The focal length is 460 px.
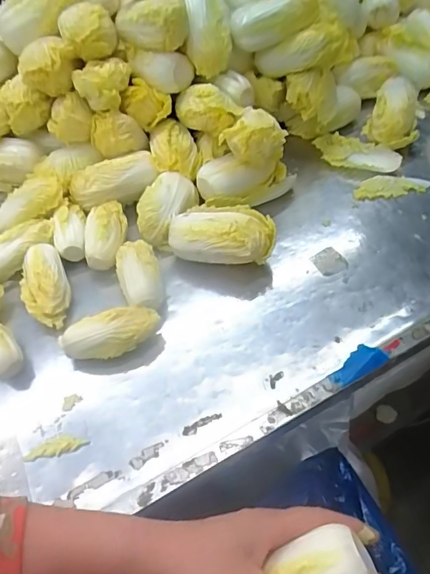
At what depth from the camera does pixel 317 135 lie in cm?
79.5

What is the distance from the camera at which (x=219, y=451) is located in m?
0.460

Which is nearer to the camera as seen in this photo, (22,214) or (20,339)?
(20,339)

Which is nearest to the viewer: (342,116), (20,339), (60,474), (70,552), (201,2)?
(70,552)

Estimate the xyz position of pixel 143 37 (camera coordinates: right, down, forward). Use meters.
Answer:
(-0.103, -0.357, 0.661)

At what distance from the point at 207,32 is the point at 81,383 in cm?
52.0

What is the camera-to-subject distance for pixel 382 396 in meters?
1.078

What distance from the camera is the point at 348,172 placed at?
0.749 m

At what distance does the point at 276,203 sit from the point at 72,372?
0.394 meters

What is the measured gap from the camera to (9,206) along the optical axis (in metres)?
0.671

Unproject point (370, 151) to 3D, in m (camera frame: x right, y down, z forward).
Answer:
(0.262, -0.229, 0.767)

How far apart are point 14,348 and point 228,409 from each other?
260 mm

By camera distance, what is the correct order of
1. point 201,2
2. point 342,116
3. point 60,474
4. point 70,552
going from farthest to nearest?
1. point 342,116
2. point 201,2
3. point 60,474
4. point 70,552

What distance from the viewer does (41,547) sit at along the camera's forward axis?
301mm

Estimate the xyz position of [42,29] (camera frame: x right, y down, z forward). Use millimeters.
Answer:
(-249, -372, 670)

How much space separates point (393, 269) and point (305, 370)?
20.7 centimetres

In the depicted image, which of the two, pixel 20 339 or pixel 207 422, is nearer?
pixel 207 422

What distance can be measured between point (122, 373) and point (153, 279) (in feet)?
0.416

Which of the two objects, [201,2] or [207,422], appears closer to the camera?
[207,422]

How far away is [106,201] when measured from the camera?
0.673 m

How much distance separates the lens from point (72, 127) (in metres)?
0.693

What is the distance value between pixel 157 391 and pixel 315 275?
26.8cm

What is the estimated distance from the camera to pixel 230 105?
0.651m
